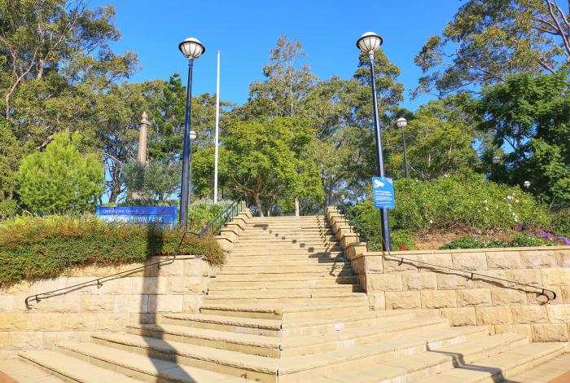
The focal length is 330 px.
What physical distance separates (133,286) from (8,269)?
248cm

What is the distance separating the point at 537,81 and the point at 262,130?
15.6 metres

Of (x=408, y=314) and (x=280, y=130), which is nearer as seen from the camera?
(x=408, y=314)

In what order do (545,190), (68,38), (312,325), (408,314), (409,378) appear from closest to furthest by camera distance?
(409,378), (312,325), (408,314), (545,190), (68,38)

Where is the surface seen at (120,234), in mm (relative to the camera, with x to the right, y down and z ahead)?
(-3740, 974, 7520)

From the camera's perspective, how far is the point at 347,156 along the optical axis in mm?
31828

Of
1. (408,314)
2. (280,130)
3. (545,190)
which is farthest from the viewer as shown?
(280,130)

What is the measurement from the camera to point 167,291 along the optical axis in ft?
24.3

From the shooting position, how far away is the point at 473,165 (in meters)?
20.0

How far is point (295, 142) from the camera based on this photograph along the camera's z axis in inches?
1021

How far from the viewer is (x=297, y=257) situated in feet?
33.2

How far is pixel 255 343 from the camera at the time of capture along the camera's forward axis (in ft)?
15.7

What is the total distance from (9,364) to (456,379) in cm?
784

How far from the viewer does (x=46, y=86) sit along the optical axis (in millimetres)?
26438

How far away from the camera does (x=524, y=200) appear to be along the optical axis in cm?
1219

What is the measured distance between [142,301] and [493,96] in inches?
684

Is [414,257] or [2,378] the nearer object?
[2,378]

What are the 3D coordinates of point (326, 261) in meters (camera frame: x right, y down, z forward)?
(1.21, 2.05, 9.71)

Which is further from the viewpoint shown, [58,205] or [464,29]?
[464,29]

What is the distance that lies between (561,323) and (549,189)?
27.7 feet

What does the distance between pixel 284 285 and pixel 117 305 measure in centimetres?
376

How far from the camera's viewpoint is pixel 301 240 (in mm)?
11719

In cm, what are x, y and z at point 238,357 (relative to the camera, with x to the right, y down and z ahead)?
(-66, 233, 464)
